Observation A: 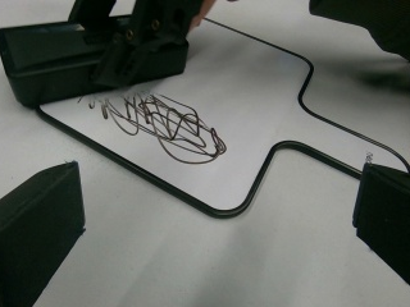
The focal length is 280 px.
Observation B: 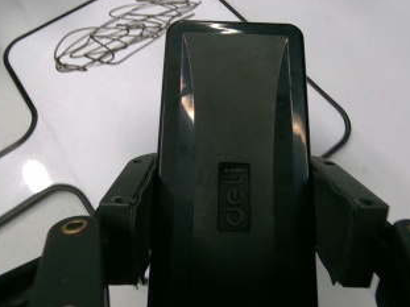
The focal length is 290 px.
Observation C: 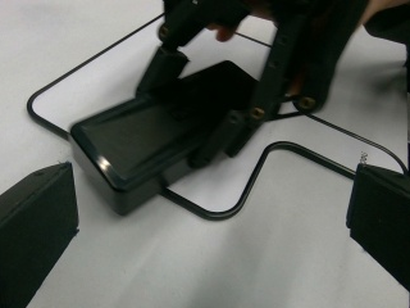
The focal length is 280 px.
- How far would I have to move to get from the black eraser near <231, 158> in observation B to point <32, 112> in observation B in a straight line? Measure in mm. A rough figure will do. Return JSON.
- {"answer_mm": 167}
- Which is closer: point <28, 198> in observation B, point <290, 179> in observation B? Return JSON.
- {"answer": "point <290, 179> in observation B"}
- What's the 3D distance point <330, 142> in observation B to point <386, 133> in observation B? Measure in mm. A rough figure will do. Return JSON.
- {"answer_mm": 38}
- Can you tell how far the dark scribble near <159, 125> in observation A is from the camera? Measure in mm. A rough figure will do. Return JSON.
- {"answer_mm": 192}
